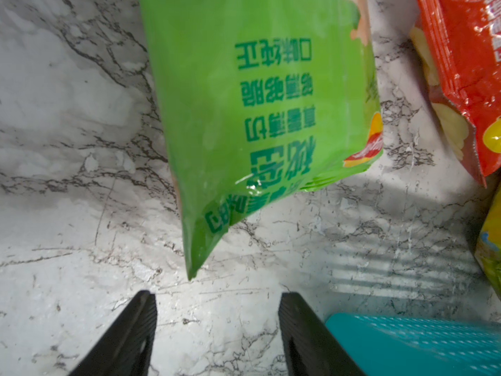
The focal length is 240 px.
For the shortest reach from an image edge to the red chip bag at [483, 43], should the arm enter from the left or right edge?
Right
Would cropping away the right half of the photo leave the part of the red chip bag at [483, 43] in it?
No
